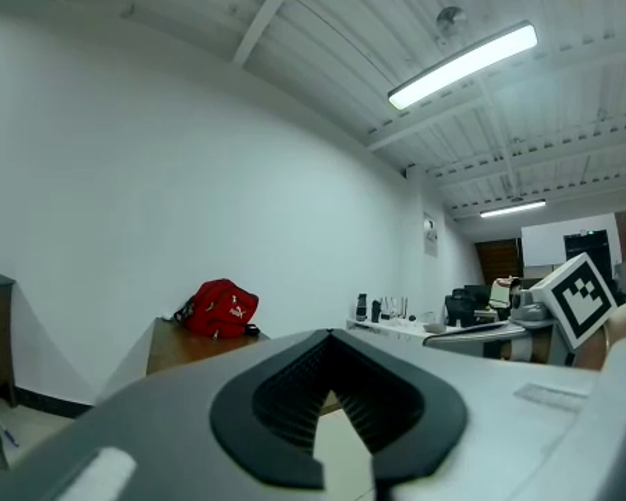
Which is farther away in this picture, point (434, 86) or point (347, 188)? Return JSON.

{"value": "point (347, 188)"}

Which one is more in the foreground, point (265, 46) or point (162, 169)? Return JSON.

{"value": "point (162, 169)"}

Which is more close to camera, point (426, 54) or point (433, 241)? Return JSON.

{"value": "point (426, 54)"}

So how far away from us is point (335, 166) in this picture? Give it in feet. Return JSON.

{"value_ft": 6.4}

